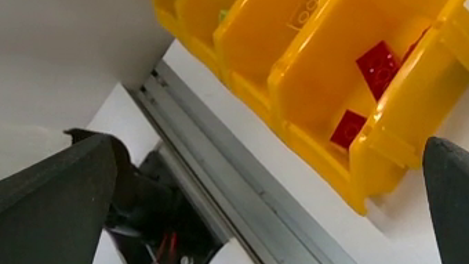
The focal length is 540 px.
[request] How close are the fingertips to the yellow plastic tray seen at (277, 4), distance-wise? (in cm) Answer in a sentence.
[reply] Measured from the fingertips, the yellow plastic tray is 42.9 centimeters away.
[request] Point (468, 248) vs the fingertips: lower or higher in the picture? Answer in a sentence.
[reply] Point (468, 248) is lower in the picture.
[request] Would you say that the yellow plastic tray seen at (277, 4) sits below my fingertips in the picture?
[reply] No.
